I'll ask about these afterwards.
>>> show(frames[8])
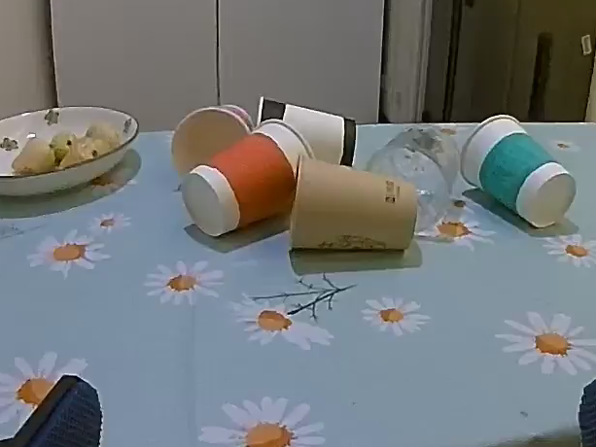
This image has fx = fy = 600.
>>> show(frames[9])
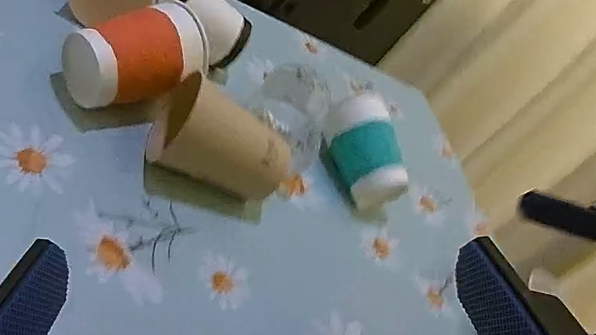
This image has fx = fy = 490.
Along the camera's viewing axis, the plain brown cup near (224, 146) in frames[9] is 323 mm out.
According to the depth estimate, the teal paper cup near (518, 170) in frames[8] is 494 mm from the camera.
